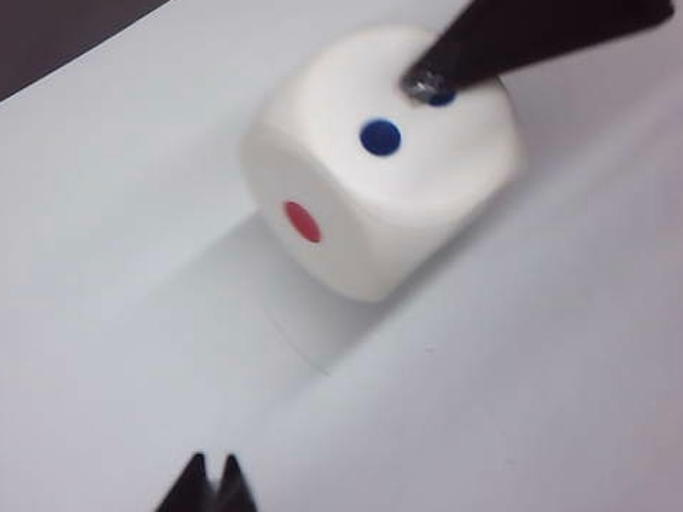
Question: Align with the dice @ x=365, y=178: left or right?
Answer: My answer: right.

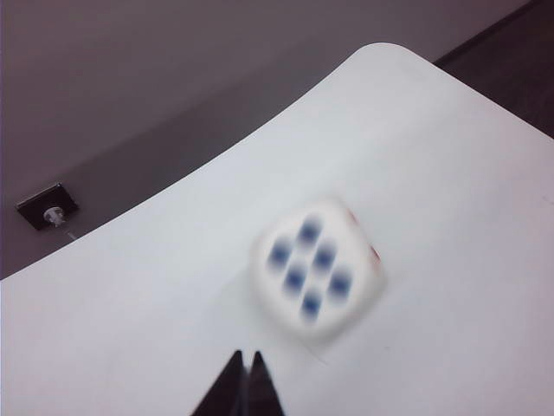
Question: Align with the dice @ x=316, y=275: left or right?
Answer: My answer: right.

